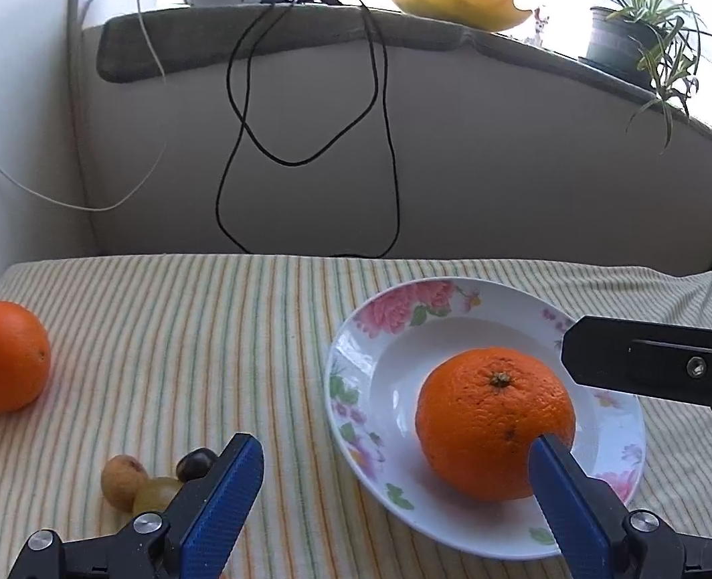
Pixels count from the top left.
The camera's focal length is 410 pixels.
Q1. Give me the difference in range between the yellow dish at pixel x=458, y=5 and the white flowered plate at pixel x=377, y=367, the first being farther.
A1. Approx. 18.3cm.

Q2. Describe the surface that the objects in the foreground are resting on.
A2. They are resting on a striped cloth.

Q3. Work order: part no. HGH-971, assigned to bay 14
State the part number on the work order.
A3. HGH-971

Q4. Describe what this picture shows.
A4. A gripper reaches toward an orange fruit on a floral plate, with another orange fruit and a few small round items nearby on striped fabric, and a potted plant on a ledge behind.

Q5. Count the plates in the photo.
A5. One plate

